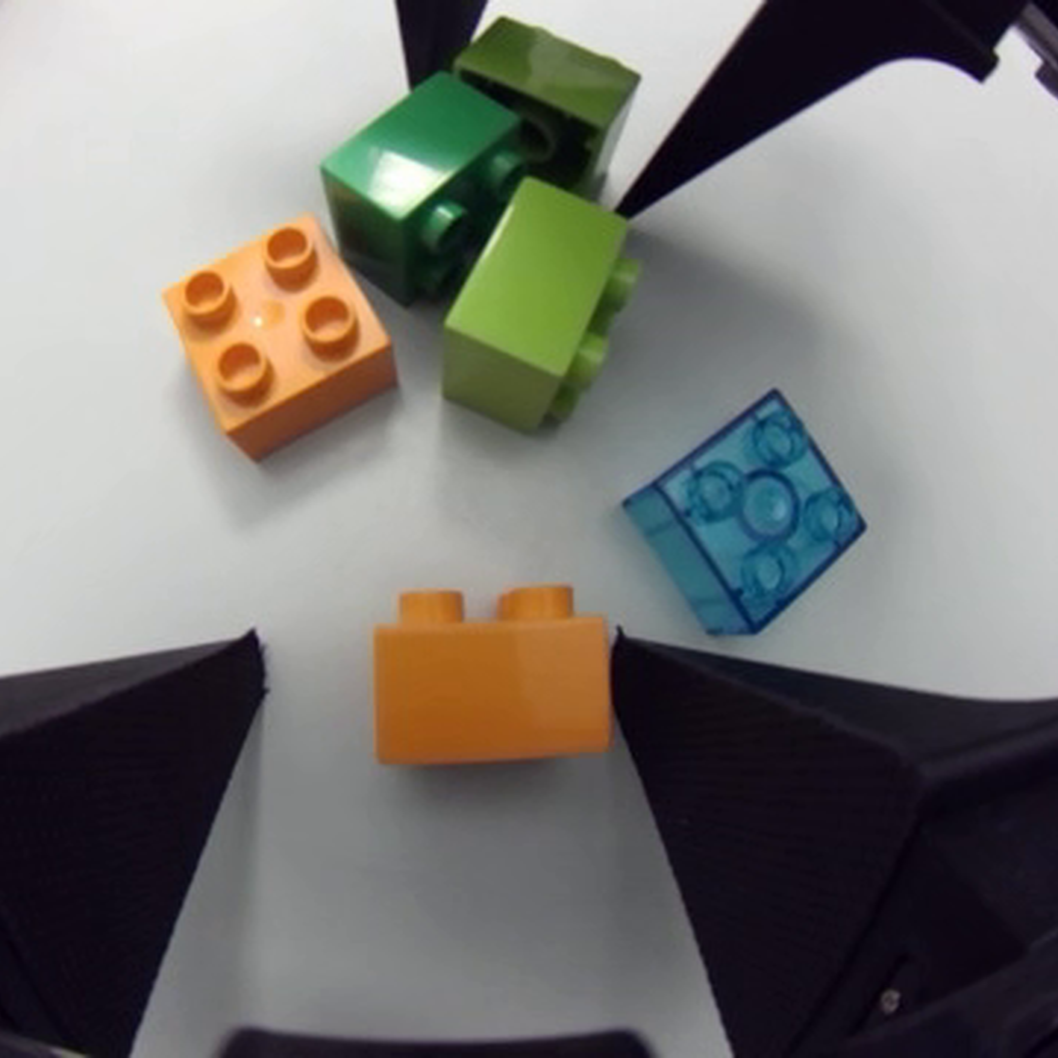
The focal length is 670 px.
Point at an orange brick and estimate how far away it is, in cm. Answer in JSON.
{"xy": [492, 683], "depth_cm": 8.5}
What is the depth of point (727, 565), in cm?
10.1
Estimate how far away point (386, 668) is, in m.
0.086
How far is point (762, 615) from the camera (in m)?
0.099
